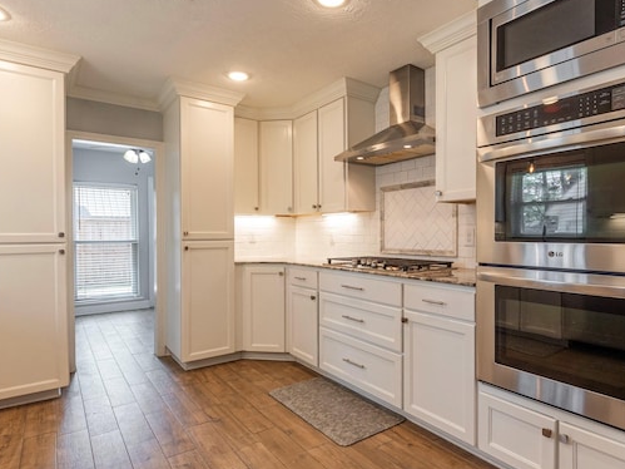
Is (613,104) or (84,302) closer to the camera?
(613,104)

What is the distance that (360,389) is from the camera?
2.83m

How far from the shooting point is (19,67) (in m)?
2.94

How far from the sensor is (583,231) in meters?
1.58

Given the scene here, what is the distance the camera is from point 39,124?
299 centimetres

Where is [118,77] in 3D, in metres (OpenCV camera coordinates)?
(-1.58, -1.28, 3.41)

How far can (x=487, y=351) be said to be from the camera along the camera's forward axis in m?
1.95

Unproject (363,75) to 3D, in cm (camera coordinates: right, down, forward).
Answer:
(43, -131, 336)

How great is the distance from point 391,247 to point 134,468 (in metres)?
2.35

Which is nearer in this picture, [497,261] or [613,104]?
[613,104]

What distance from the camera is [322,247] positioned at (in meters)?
4.24

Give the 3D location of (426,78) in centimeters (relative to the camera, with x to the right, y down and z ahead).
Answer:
(91, -123, 318)

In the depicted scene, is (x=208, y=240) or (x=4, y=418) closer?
(x=4, y=418)

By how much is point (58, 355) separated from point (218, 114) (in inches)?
90.9

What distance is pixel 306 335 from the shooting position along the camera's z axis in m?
3.46

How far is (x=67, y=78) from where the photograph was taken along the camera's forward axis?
3.31 metres

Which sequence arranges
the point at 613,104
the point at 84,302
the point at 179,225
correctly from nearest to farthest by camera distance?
the point at 613,104 → the point at 179,225 → the point at 84,302

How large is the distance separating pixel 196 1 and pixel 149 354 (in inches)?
127

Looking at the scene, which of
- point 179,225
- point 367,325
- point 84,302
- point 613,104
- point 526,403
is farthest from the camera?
point 84,302

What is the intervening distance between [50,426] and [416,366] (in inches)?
90.5

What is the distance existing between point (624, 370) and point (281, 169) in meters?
3.33

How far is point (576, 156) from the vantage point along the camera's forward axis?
5.27 feet

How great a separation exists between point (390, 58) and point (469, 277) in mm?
1762
